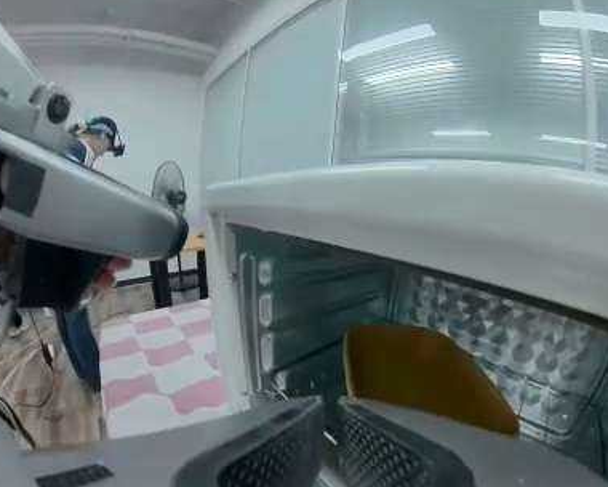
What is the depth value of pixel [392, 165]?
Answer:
About 0.066 m from the camera.
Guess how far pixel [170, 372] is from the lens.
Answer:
Roughly 0.331 m from the viewpoint.
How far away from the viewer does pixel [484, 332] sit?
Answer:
Estimated at 0.229 m.
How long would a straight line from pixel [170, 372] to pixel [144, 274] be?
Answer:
Looks like 2.742 m.
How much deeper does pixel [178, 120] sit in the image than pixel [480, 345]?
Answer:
2.437 m.
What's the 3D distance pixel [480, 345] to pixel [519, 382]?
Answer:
I get 0.066 m.
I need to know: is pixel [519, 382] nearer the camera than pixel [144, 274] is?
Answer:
Yes
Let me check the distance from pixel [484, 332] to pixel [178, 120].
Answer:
My estimate is 3.370 m.
